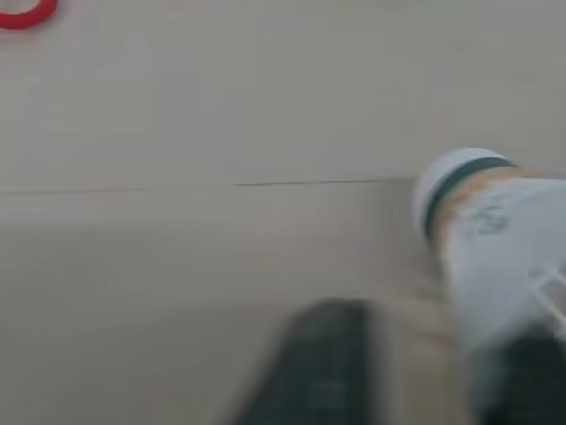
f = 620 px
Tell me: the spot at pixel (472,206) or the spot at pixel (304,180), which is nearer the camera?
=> The spot at pixel (472,206)
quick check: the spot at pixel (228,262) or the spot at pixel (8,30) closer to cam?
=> The spot at pixel (228,262)
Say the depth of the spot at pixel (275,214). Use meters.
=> About 0.159 metres
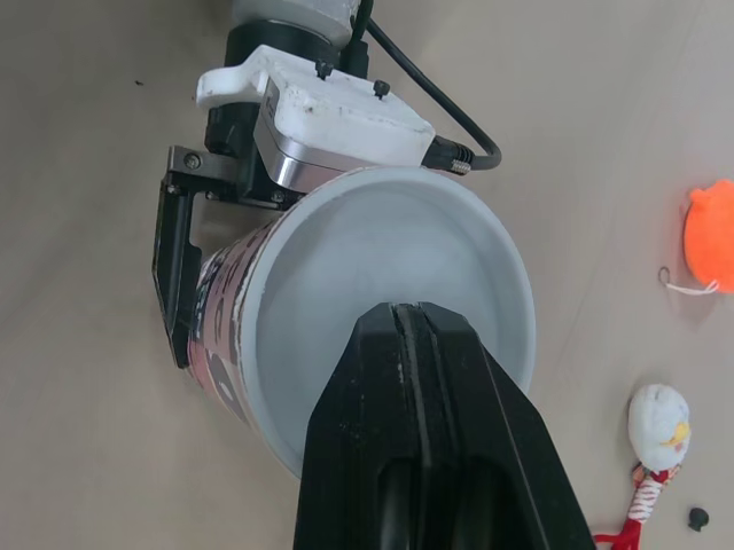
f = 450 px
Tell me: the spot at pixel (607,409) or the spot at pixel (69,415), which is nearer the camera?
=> The spot at pixel (69,415)
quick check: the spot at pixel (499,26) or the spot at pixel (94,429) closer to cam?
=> The spot at pixel (94,429)
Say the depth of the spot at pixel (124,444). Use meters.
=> About 0.200 metres
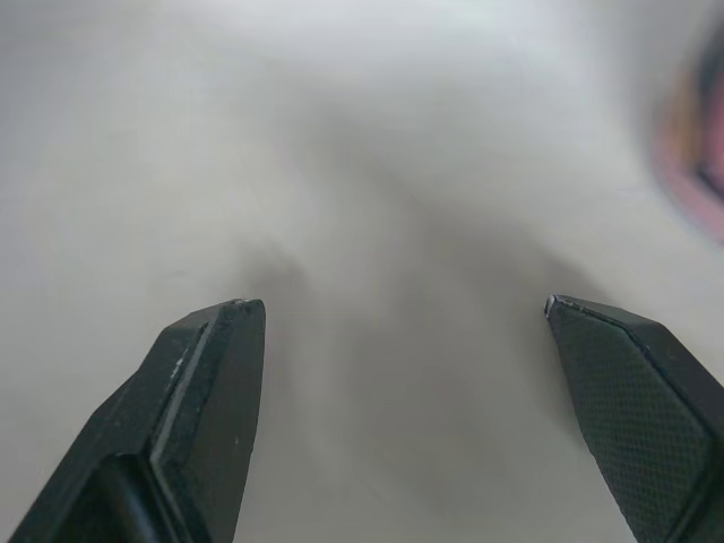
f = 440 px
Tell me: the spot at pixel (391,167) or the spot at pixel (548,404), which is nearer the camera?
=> The spot at pixel (548,404)
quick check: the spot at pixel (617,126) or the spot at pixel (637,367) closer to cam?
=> The spot at pixel (637,367)
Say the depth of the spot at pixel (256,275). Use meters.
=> About 0.113 metres
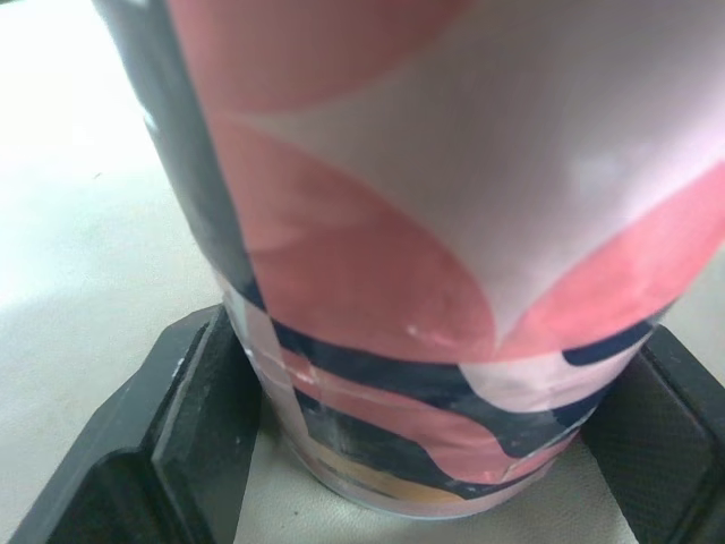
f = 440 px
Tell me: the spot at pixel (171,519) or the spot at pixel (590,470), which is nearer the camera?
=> The spot at pixel (171,519)
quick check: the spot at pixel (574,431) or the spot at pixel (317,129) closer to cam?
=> The spot at pixel (317,129)
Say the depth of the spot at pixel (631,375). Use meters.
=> About 0.067 metres
